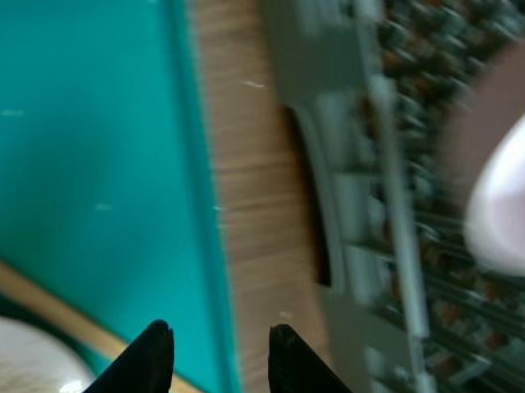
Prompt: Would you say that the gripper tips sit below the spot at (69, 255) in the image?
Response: Yes.

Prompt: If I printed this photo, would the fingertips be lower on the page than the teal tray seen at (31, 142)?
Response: Yes.

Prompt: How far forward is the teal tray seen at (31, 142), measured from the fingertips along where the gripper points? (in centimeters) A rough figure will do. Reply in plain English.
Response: The approach depth from the fingertips to the teal tray seen at (31, 142) is about 15 centimeters.

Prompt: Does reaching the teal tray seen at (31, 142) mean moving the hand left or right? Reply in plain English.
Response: To line up with the teal tray seen at (31, 142), the gripper must shift left.

